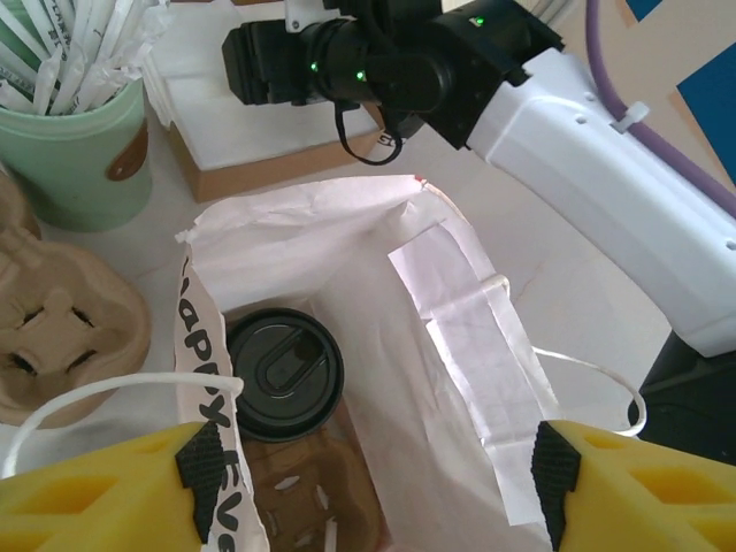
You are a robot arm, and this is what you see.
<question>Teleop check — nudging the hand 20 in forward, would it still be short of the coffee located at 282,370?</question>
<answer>No</answer>
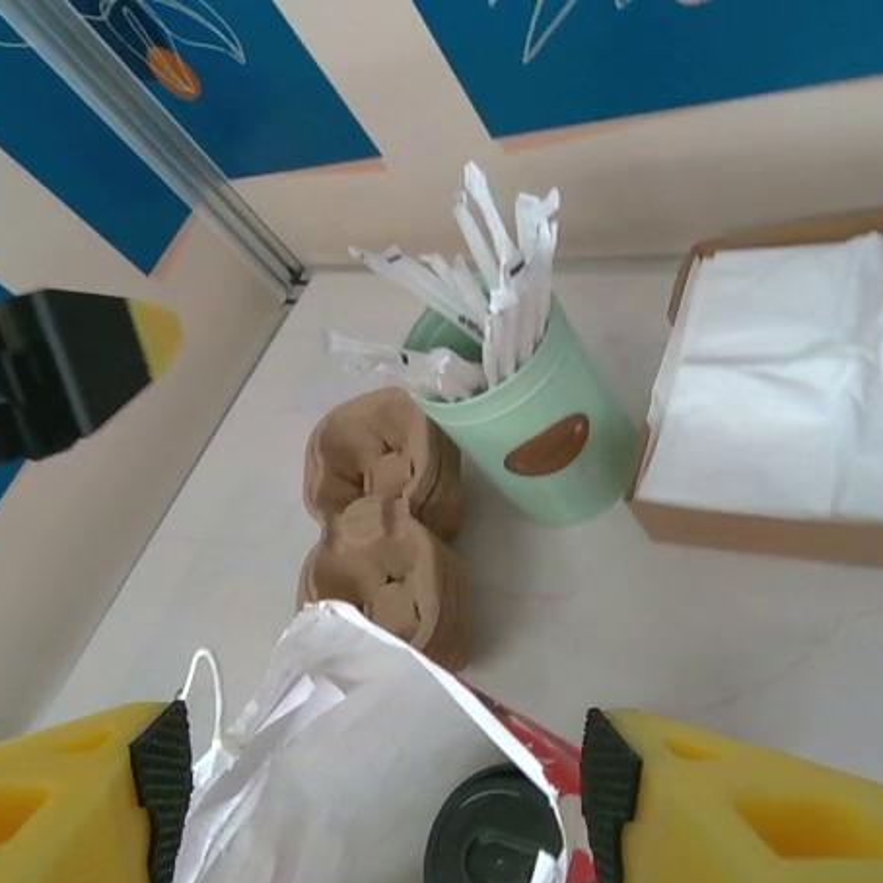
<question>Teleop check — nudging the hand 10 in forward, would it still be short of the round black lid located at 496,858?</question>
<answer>No</answer>
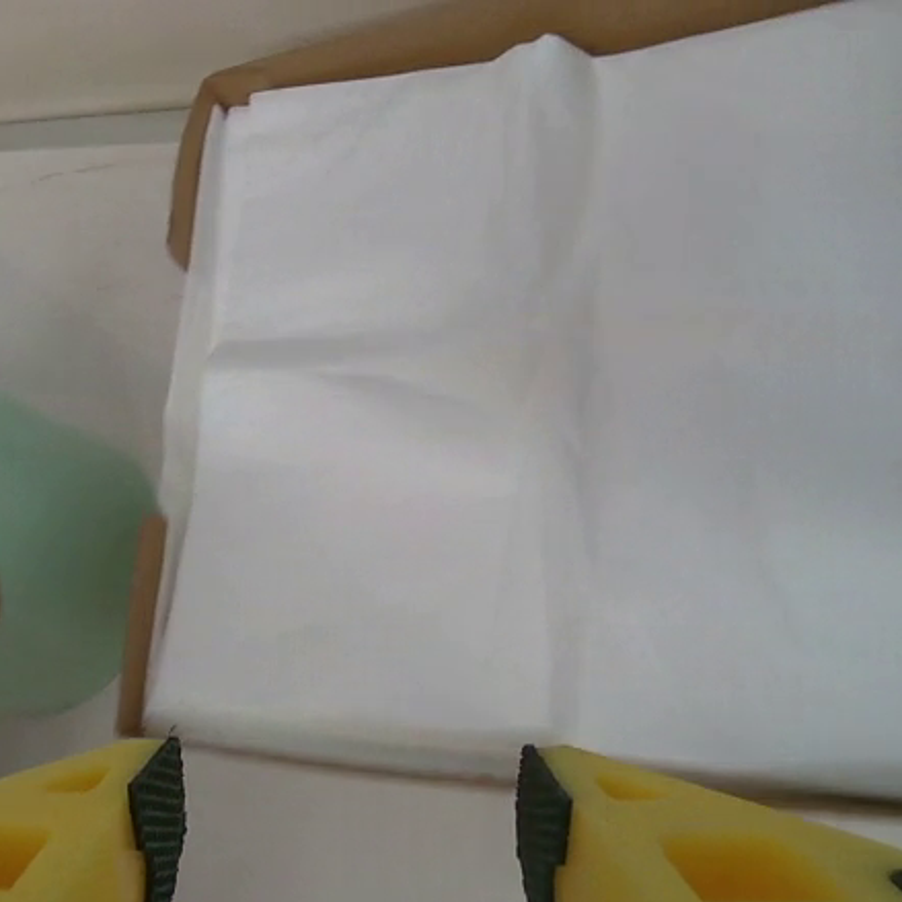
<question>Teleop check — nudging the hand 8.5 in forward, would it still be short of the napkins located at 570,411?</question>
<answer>No</answer>
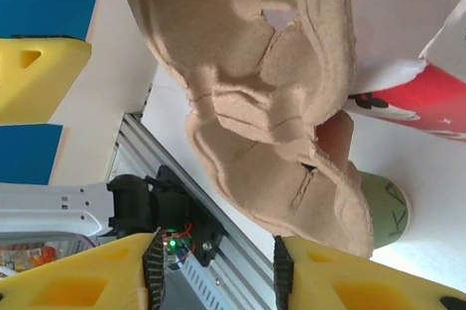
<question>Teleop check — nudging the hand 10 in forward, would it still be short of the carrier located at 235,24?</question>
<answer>No</answer>
